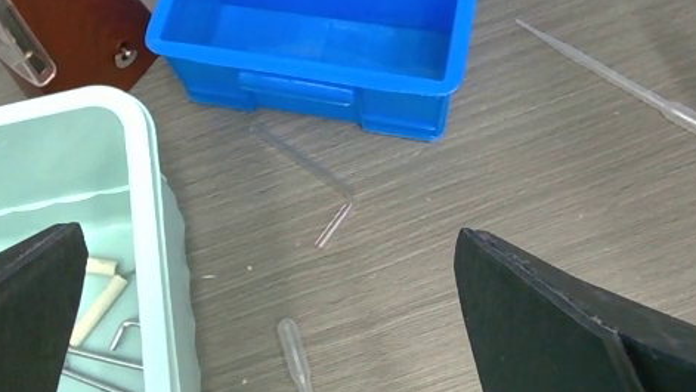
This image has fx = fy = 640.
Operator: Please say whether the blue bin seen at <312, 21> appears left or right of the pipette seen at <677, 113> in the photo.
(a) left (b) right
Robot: a
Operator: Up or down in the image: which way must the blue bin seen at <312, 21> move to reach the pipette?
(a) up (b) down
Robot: b
